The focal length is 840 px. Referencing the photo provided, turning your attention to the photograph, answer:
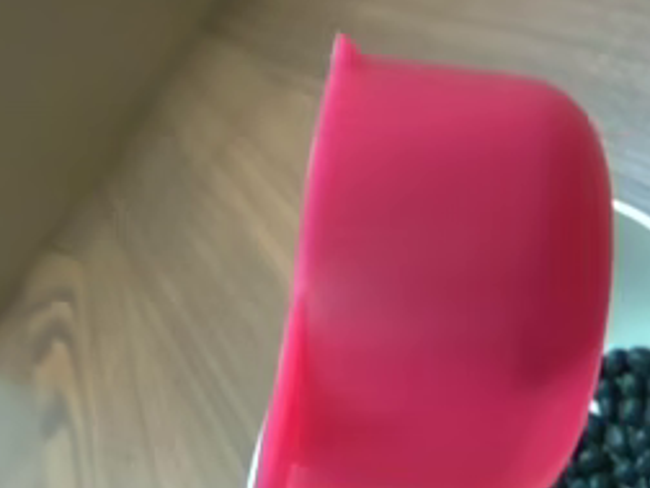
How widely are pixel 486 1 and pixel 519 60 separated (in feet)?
0.243

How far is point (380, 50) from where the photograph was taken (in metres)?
0.609

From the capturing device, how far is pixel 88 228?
89.2 cm

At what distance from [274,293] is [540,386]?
0.434 metres

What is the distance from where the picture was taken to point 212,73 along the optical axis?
841 mm

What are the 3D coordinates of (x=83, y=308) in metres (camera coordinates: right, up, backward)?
(-0.234, -0.062, -0.791)

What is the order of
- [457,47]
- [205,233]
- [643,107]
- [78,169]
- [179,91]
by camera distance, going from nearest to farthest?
[643,107]
[457,47]
[205,233]
[179,91]
[78,169]

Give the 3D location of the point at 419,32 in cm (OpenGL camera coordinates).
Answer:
(6.2, 14.4, -58.2)

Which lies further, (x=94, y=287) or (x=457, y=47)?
(x=94, y=287)

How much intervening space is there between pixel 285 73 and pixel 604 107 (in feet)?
1.144

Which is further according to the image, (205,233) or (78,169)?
(78,169)

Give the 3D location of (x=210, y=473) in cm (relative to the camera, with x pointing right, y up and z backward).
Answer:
(-7.1, -14.1, -50.4)

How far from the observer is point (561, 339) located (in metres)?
0.122

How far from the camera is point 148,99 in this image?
3.117 feet

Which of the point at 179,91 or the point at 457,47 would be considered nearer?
the point at 457,47

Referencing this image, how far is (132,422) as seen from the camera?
0.607 metres

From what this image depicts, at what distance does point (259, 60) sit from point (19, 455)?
42.0 centimetres

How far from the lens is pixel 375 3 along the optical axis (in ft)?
2.126

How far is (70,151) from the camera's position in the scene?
0.947 m

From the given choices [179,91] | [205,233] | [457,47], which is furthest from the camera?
[179,91]

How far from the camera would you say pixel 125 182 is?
0.879m

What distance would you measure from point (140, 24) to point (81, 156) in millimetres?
165

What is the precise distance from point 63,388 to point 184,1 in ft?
1.468
